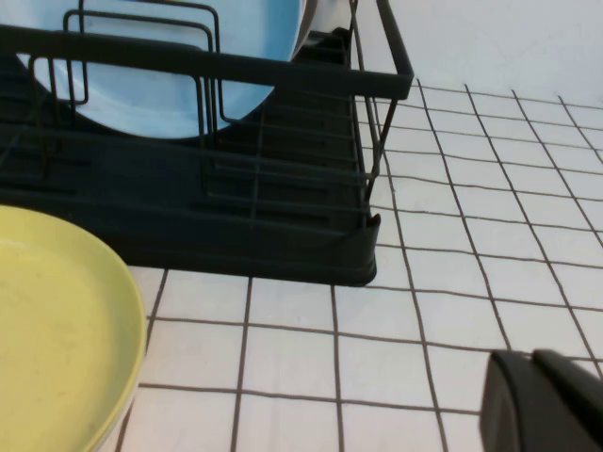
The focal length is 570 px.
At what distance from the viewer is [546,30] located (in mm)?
582

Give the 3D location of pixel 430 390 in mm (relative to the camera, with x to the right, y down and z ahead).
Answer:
(74, 86, 311)

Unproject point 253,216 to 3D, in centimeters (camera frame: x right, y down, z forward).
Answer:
(-2.6, -1.1, 36.8)

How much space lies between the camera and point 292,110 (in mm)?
489

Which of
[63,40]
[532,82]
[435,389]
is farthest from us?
[532,82]

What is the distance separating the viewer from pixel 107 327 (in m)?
0.297

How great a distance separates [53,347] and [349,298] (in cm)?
16.9

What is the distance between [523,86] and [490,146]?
144 millimetres

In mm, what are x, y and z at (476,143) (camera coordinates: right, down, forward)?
(167, -82, 525)

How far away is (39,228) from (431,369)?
0.763ft

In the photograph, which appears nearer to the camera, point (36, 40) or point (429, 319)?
point (36, 40)

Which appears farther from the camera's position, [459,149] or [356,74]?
[459,149]

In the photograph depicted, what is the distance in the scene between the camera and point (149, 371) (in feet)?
0.972

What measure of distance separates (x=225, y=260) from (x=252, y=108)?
0.415ft

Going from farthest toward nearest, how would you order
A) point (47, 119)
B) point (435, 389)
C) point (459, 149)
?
point (459, 149) → point (47, 119) → point (435, 389)

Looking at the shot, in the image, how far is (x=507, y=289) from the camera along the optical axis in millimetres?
384

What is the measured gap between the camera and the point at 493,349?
341 millimetres

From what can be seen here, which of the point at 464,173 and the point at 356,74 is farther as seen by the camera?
the point at 464,173

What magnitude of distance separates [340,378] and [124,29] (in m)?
0.278

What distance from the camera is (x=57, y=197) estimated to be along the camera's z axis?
35.2 centimetres

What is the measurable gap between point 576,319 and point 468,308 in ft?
0.233

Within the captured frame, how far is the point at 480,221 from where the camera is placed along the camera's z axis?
1.431 feet

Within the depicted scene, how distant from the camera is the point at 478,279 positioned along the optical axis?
1.270 ft
